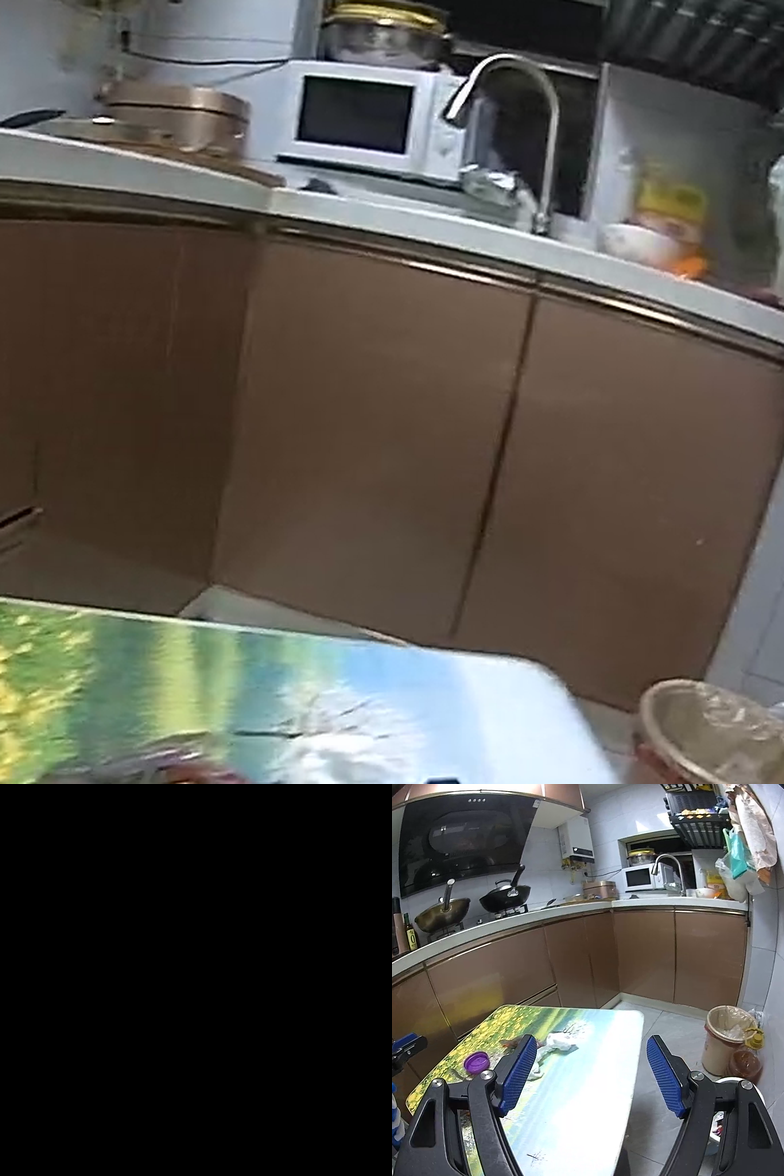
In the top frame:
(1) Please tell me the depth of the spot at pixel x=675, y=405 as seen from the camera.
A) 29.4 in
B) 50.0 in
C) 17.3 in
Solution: B
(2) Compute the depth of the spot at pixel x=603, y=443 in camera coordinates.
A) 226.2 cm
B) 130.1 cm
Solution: B
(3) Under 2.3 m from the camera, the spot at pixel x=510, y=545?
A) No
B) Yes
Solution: B
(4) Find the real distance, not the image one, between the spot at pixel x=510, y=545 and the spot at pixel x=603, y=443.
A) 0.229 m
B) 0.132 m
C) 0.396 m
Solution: A
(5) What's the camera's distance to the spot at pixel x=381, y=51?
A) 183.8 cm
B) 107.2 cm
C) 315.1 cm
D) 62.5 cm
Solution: A
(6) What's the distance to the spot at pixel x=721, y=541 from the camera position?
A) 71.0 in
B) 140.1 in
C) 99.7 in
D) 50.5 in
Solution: D
